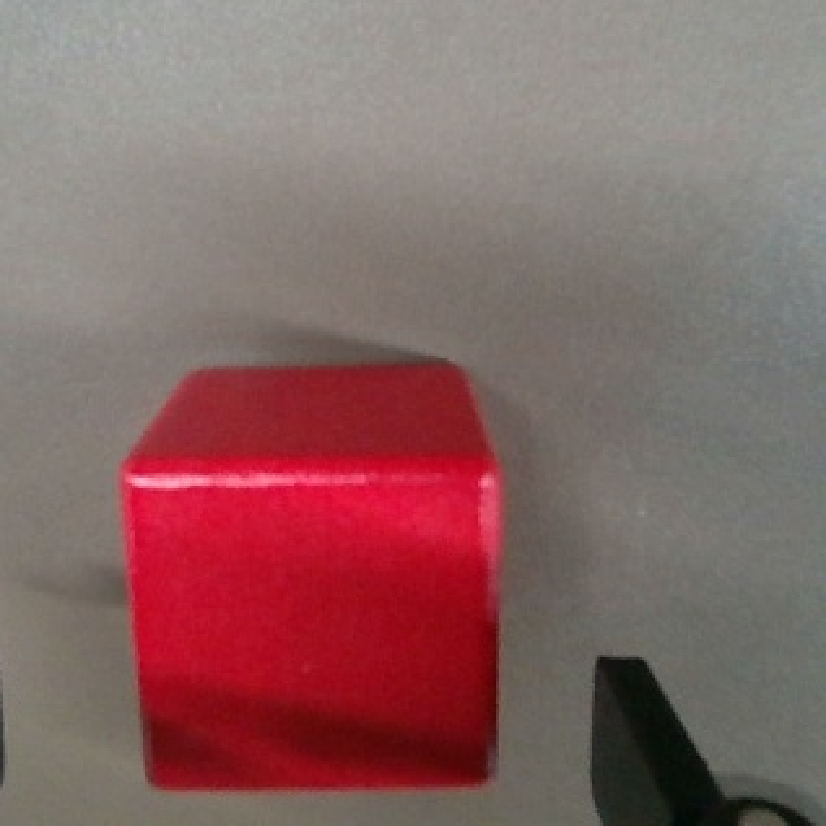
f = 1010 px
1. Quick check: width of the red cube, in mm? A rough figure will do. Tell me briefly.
Just about 49 mm.
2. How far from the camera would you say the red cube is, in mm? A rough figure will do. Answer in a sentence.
It's 131 mm away.
